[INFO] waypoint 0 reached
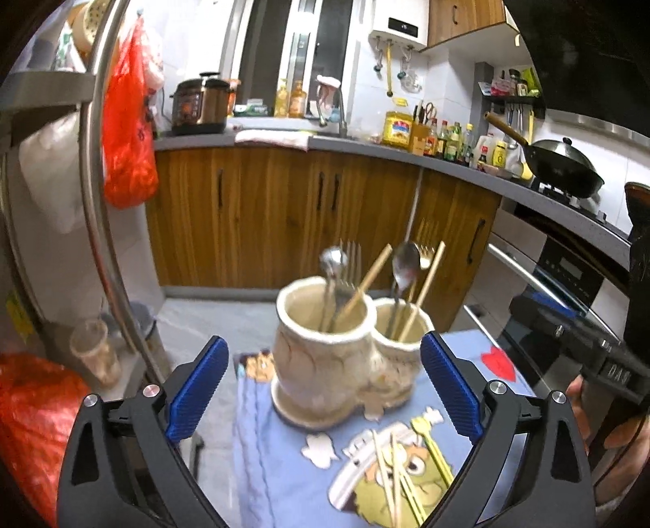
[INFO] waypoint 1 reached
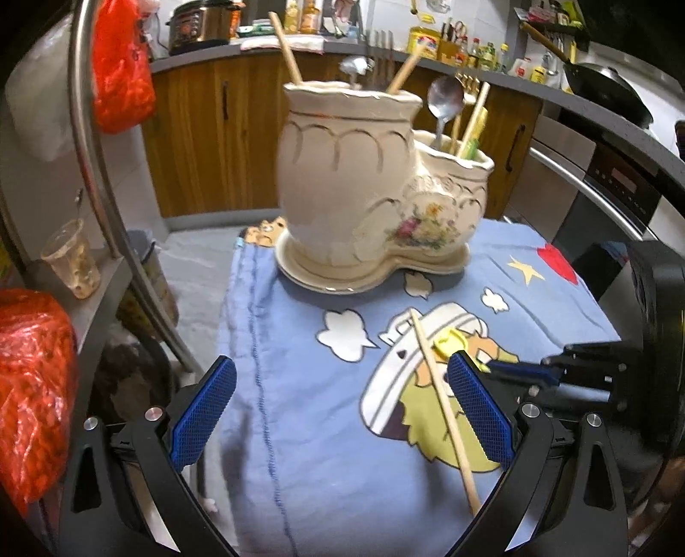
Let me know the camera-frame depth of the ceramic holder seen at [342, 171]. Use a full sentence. The distance from the camera to the ceramic holder seen at [342, 171] is 5.1 inches.
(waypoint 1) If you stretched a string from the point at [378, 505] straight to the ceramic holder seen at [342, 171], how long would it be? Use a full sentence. The distance from the point at [378, 505] to the ceramic holder seen at [342, 171] is 7.2 inches.
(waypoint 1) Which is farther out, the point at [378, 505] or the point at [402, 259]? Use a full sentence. Between the point at [378, 505] and the point at [402, 259], the greater distance from the camera belongs to the point at [402, 259].
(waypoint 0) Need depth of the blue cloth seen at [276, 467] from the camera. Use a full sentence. The camera sees the blue cloth seen at [276, 467] at a depth of 7.6 inches.
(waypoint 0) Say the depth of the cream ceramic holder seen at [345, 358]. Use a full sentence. From the lens, the cream ceramic holder seen at [345, 358] is about 7.5 inches away.
